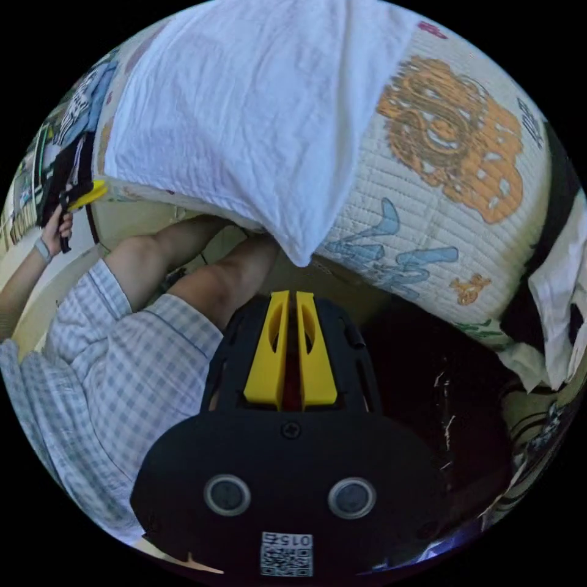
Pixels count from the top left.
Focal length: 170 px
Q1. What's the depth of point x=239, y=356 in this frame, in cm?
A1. Roughly 7.3 cm.

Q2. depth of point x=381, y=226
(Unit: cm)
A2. Around 13.1 cm.

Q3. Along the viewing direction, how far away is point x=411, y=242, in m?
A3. Looks like 0.130 m.

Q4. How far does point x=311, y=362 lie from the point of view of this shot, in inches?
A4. 2.8 in from the camera.

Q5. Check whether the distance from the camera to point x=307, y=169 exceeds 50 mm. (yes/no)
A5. Yes

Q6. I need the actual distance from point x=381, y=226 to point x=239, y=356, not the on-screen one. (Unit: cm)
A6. roughly 14.6 cm

